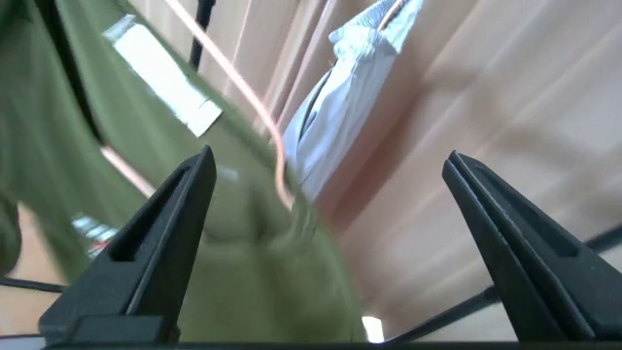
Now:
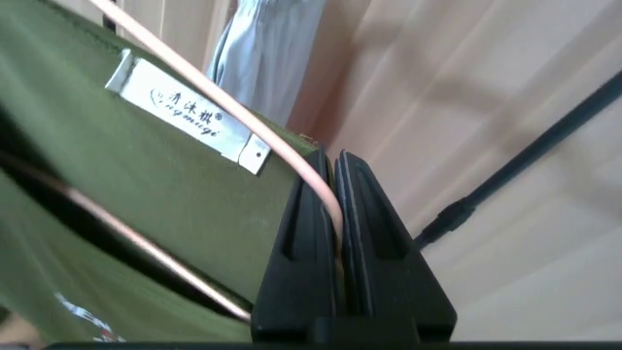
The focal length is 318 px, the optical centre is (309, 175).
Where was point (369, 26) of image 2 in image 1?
[443, 68]
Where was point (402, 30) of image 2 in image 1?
[479, 75]
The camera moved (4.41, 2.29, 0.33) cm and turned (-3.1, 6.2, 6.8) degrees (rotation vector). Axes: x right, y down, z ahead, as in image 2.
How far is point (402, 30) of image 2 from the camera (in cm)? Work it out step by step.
In image 1: (479, 75)
Lens distortion: small
With the camera's turn undone = (479, 75) rotated by (3.1, -6.2, -6.8) degrees = (427, 44)
Disparity in x = 427 - 402 = 25 px
Pixels from centre = 427 - 309 = 118 px
Depth = (focal length × move right - pixels from centre × move ahead) / disparity = (318 × 4.41 - 118 × 0.33) / 25 = (1402.38 - 38.94) / 25 = 1363.44 / 25 = 54.5 cm
